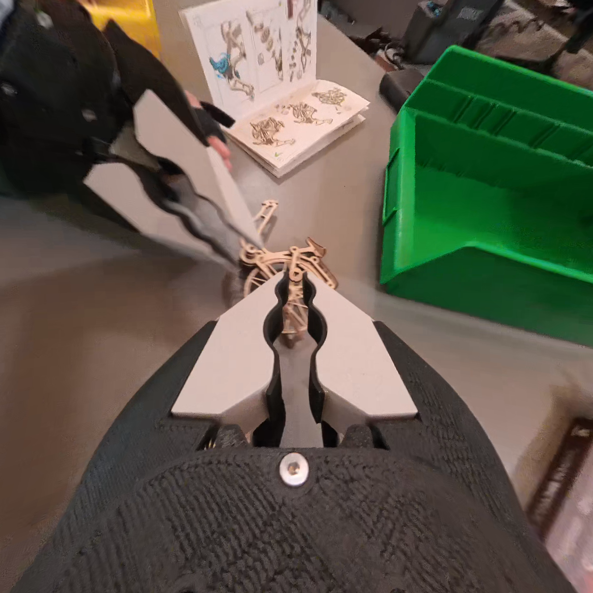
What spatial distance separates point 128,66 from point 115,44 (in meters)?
0.011

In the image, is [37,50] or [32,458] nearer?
[37,50]

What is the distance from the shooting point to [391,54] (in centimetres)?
38.9

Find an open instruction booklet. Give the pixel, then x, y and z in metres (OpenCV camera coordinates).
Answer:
[288, 112], at (-0.009, -0.215, 0.291)

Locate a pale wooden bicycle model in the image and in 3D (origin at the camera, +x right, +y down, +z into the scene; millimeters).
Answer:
(266,260), at (-26, -31, 211)

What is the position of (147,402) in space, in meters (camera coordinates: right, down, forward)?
(-0.040, 0.029, 0.067)

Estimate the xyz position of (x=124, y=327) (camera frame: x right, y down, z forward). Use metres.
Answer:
(-0.131, 0.023, 0.188)

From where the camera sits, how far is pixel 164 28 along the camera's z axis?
12.69 inches

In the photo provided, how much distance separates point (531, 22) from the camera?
90.46 inches

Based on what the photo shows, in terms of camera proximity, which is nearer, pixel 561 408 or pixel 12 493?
pixel 12 493

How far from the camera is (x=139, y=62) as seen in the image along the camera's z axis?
0.131 metres

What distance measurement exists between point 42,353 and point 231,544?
0.213 meters

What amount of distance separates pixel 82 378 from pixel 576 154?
1.653 feet

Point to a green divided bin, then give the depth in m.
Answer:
[481, 208], 0.296 m

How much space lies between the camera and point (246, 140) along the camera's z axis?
26.8cm

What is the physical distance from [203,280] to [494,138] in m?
0.334

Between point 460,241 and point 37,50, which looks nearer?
point 37,50

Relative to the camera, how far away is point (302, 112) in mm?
292

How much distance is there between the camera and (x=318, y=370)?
0.249 ft

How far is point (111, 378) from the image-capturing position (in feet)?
0.574
